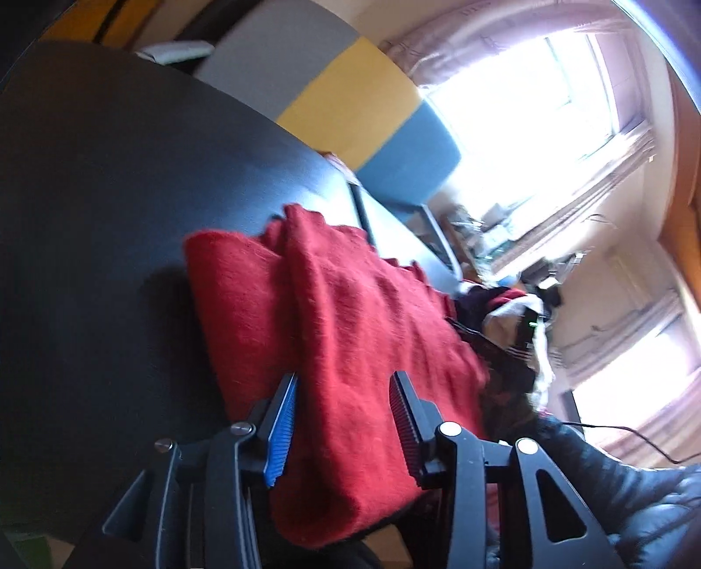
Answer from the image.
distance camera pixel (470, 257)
~142.2 cm.

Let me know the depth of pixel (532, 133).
~111.7 cm.

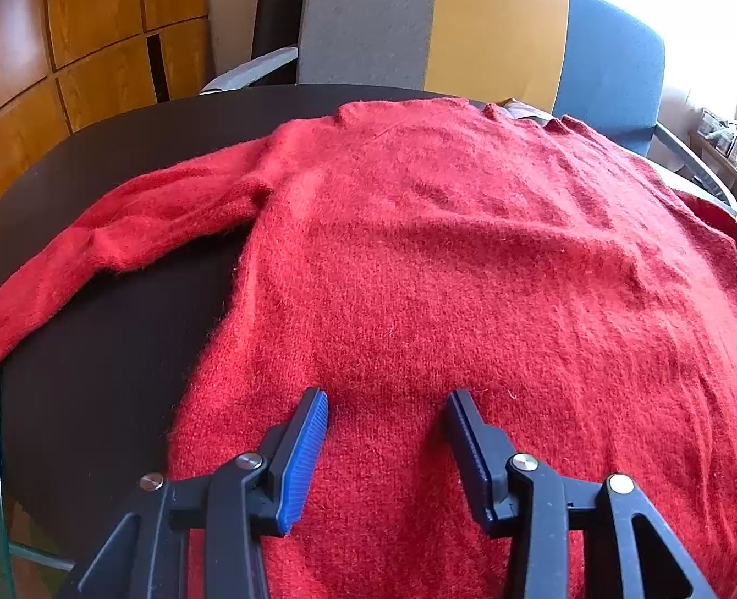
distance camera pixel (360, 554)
~8.6 cm.

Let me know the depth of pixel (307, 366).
~13.0 cm.

